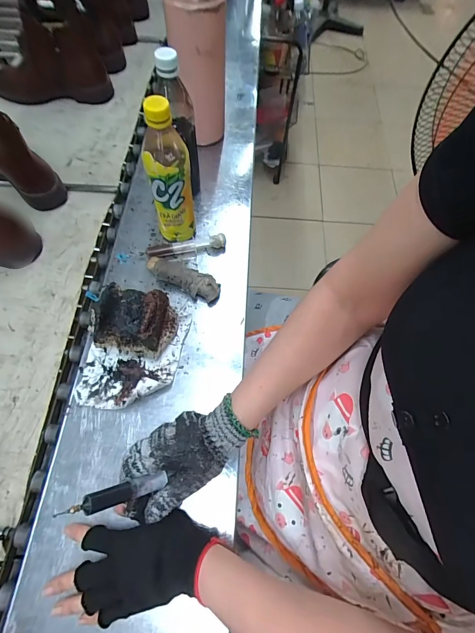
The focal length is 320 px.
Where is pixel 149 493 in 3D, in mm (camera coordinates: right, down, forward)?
(-93, 187, 336)

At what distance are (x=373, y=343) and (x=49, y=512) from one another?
41.3cm

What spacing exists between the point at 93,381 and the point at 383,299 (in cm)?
37.1

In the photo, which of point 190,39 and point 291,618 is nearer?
point 291,618

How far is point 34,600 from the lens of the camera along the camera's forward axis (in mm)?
333

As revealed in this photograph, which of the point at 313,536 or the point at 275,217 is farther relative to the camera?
the point at 275,217

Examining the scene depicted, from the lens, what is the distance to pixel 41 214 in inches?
23.22

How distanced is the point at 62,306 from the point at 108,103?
540 mm

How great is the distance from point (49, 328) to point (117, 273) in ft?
0.444

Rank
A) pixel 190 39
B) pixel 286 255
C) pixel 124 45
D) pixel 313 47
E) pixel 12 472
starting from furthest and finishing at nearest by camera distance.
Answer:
pixel 313 47 → pixel 286 255 → pixel 124 45 → pixel 190 39 → pixel 12 472

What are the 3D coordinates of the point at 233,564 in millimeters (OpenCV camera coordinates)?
(-4, 236, 302)

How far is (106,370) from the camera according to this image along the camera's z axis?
1.443 feet

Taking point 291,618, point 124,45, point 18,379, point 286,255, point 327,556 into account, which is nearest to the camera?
point 291,618

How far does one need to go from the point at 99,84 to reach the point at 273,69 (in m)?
0.749

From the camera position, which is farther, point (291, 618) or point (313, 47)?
point (313, 47)

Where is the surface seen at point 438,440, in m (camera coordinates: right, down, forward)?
(0.106, 0.065, 0.167)

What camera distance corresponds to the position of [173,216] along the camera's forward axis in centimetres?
48.2

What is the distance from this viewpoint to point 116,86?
2.491ft

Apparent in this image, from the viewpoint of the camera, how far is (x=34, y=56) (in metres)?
0.636

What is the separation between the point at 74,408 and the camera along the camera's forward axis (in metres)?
0.418

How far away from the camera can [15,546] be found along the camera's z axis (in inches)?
14.73

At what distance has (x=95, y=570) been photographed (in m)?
0.329

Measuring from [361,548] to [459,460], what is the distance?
0.649ft
